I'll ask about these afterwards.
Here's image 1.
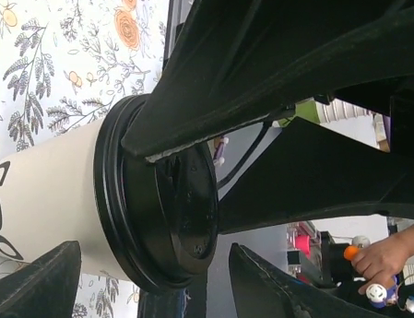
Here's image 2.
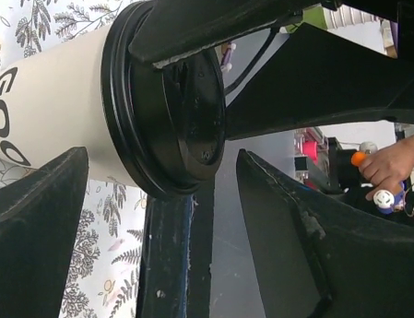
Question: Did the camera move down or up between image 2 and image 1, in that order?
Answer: up

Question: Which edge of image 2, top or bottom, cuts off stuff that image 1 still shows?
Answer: top

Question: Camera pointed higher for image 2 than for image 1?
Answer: no

